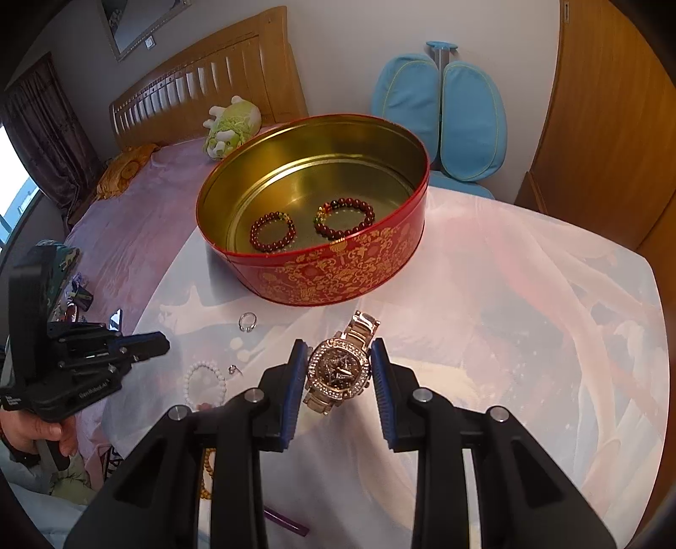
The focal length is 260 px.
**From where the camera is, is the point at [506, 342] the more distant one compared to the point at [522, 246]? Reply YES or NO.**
NO

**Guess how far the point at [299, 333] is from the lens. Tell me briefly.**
That's 240 mm.

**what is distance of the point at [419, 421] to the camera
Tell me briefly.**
Roughly 69 mm.

